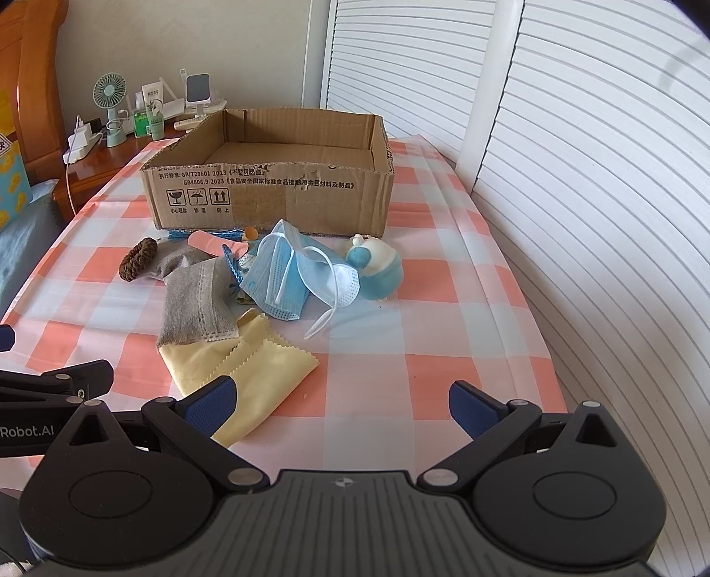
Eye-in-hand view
* **pixel (106, 190) depth estimate:** 0.37 metres.
* **camera range gap pixel (521, 308) over pixel (132, 384):** 0.08 metres.
* **distance from pixel (521, 308) to pixel (306, 460):** 0.23 metres.
* **distance from camera to pixel (173, 317):** 0.23 metres.
